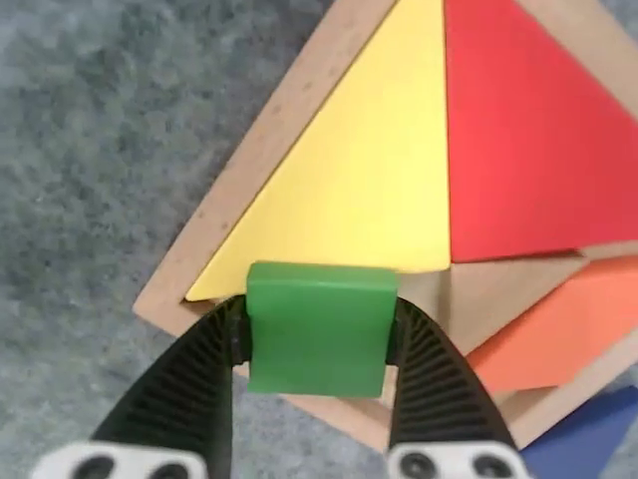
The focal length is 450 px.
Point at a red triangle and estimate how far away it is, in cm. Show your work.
Position in the image: (519, 130)
Endpoints: (540, 26), (544, 253)
Size in the image = √((544 - 540)² + (253 - 26)²) = 227 px
Real size ≈ 5.1 cm
Depth = focal length · real size / size in the image = 450 · 5.1 / 227 = 10.1 cm
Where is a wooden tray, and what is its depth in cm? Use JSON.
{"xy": [221, 222], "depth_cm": 10.8}
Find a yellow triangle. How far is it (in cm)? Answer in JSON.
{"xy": [348, 180], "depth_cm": 10.3}
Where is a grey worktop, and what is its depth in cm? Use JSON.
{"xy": [80, 120], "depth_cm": 10.6}
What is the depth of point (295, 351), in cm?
11.5
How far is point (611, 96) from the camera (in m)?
0.097
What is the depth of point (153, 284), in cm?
11.7
